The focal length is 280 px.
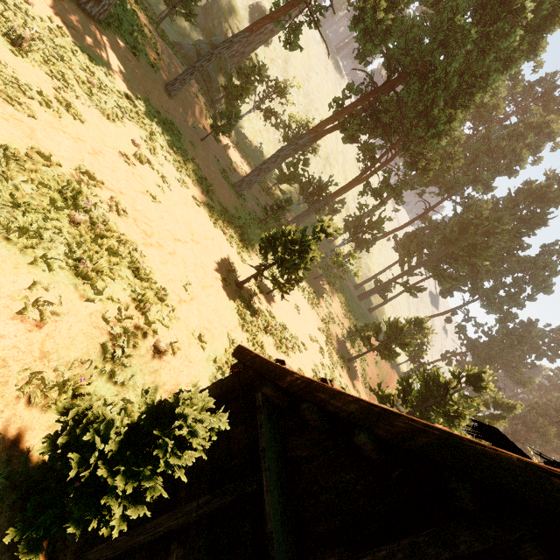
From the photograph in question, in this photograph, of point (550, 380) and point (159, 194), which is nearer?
point (159, 194)

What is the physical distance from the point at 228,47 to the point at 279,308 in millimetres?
17361

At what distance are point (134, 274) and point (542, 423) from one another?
57.8m

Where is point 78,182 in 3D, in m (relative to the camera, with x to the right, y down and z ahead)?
(-5.55, -2.68, 7.70)

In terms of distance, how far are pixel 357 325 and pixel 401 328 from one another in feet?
33.3

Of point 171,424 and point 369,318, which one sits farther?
point 369,318

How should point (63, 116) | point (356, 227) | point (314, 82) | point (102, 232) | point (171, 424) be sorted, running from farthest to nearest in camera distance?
point (314, 82)
point (356, 227)
point (63, 116)
point (102, 232)
point (171, 424)

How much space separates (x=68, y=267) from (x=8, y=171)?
2.50 m

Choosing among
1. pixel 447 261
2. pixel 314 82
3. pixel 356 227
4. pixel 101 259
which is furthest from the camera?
pixel 314 82

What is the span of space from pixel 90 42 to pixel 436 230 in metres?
39.0

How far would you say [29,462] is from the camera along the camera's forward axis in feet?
15.1

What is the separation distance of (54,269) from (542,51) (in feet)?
101

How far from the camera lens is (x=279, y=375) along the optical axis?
474 centimetres

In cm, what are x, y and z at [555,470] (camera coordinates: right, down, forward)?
(233, 161, 237)

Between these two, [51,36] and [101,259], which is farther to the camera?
[51,36]

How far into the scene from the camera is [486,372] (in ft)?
52.8

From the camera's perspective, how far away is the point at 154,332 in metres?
7.24

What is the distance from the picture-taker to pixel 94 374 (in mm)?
6008

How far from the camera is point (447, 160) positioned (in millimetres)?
29406

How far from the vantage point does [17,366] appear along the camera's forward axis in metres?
4.62

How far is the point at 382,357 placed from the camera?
28.8 m

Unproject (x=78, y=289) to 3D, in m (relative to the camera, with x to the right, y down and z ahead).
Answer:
(-4.14, 0.19, 5.75)

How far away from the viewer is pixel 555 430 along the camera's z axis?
40.5 m
